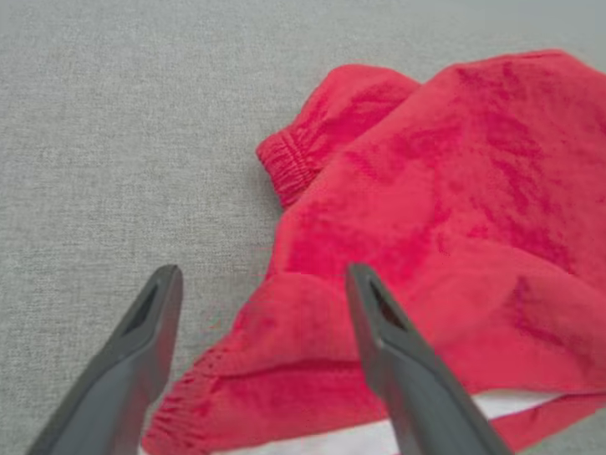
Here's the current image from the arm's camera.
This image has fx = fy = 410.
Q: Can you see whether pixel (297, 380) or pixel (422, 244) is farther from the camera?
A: Pixel (422, 244)
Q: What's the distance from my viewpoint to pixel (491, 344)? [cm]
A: About 17.8 centimetres
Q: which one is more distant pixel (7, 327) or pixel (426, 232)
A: Pixel (426, 232)
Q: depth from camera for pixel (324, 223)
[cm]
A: About 17.3 centimetres
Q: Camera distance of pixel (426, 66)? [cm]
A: About 30.6 centimetres
